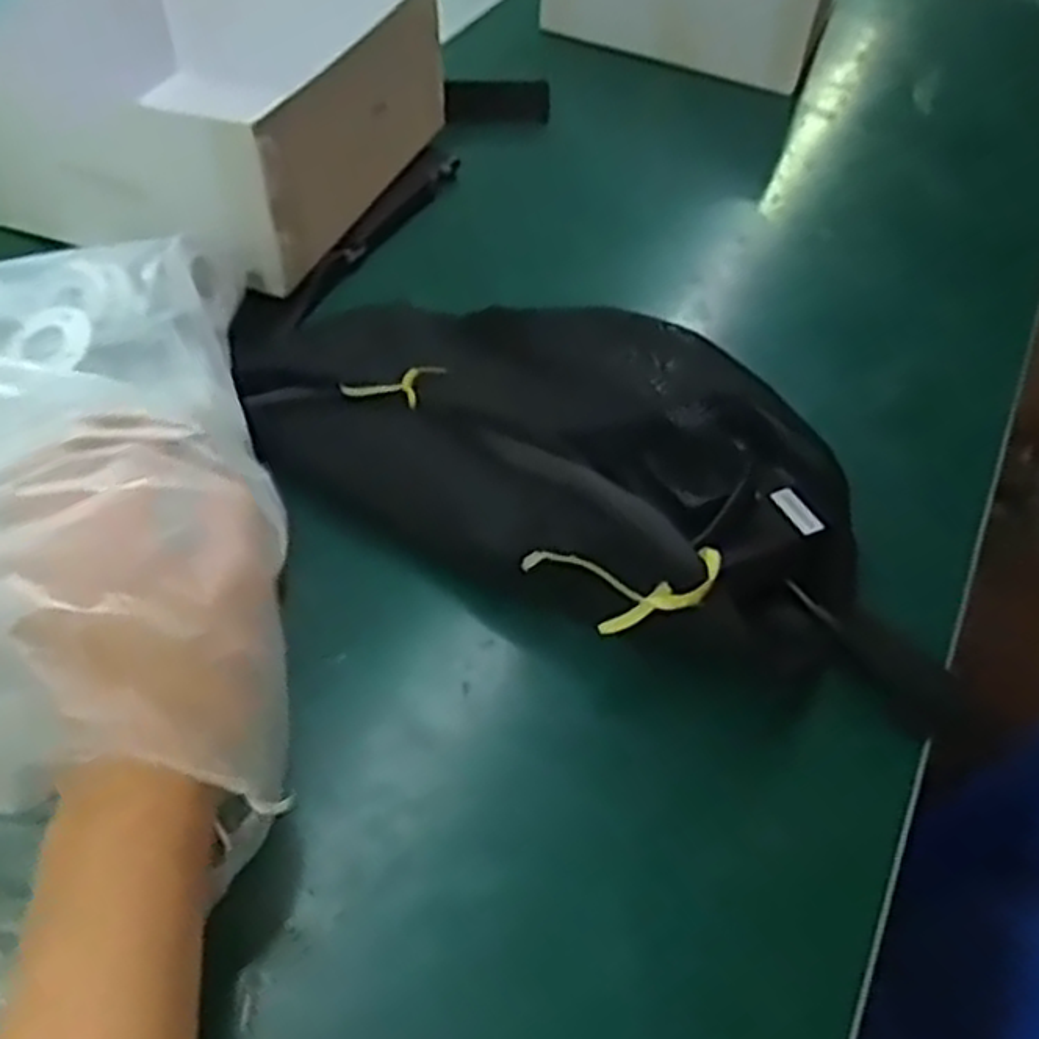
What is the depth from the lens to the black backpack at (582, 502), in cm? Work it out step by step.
Edges: (260, 450), (945, 670)
Actual span parallel to the image plane ≈ 32.3 cm
Apparent span = √((945 - 260)² + (670 - 450)²) = 719 px
Focal length ≈ 1040 px
Distance = focal length · actual span / apparent span = 1040 · 32.3 / 719 = 46.7 cm
